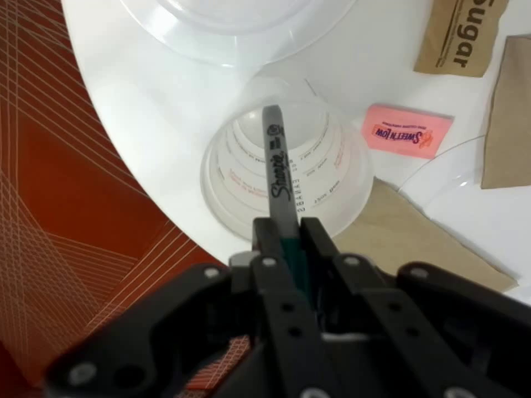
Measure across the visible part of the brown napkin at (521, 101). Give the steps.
Actual size ≈ 11.1 cm
Endpoints: (521, 36), (521, 185)
Apparent size = 185 − 36 = 149 px
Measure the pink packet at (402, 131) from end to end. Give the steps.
Actual size ≈ 6.2 cm
Endpoints: (363, 124), (443, 139)
Apparent size = √((443 − 363)² + (139 − 124)²) = 81 px
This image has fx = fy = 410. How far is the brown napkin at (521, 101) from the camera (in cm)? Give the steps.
Depth = focal length × actual size / apparent size = 410 × 11.1 / 149 = 30.5 cm
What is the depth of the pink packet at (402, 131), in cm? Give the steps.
Depth = focal length × actual size / apparent size = 410 × 6.2 / 81 = 31.4 cm
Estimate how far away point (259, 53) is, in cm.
29.3
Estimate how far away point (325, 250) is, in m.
0.138
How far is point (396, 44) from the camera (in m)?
0.281
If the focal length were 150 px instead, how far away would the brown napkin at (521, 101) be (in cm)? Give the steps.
Depth = focal length × actual size / apparent size = 150 × 11.1 / 149 = 11.2 cm
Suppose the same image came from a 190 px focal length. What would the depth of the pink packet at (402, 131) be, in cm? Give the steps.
Depth = focal length × actual size / apparent size = 190 × 6.2 / 81 = 14.5 cm
